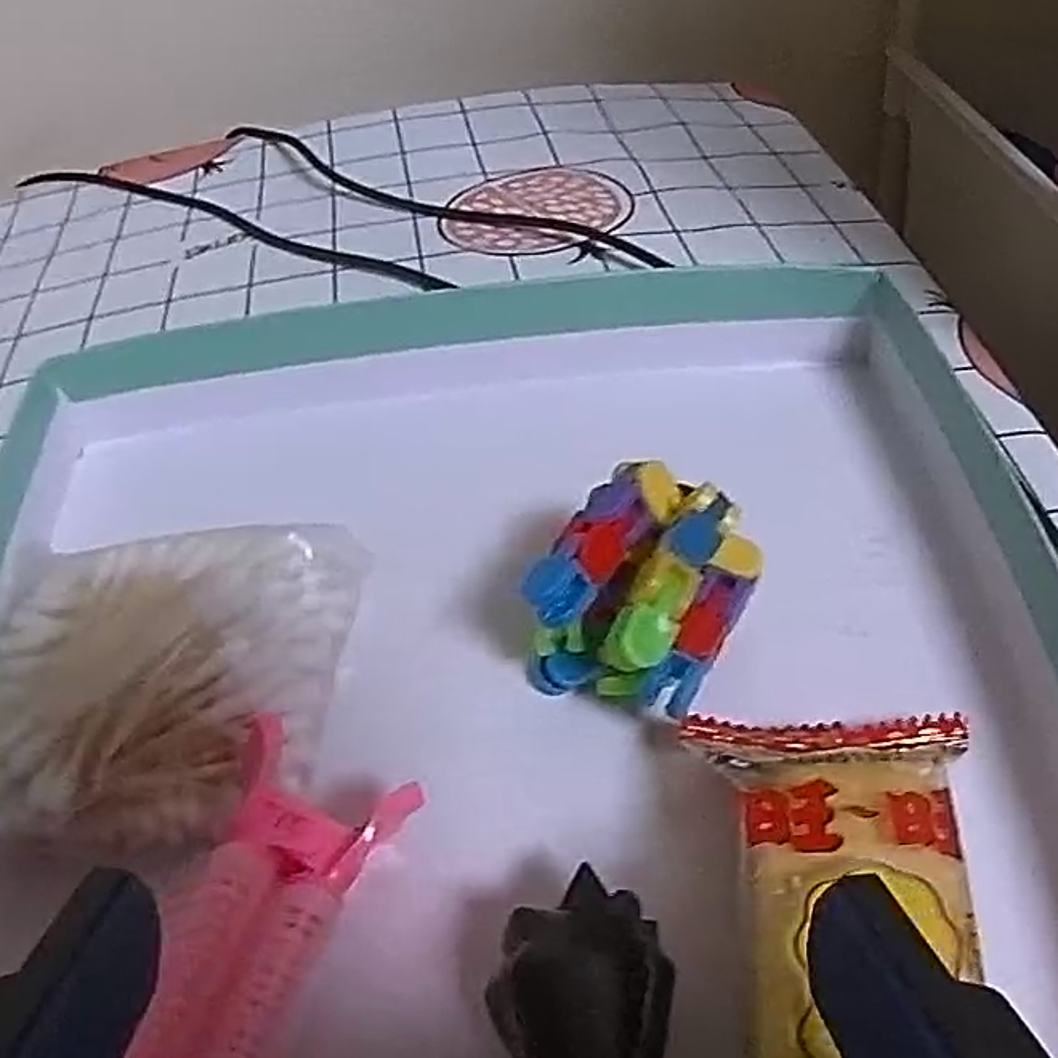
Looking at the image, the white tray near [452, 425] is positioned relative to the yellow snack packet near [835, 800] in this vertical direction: up.
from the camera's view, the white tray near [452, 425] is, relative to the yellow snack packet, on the left.
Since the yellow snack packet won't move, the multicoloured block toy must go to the right in the image to meet it.
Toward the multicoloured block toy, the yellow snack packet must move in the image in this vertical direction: up.
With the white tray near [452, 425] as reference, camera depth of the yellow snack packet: closer.
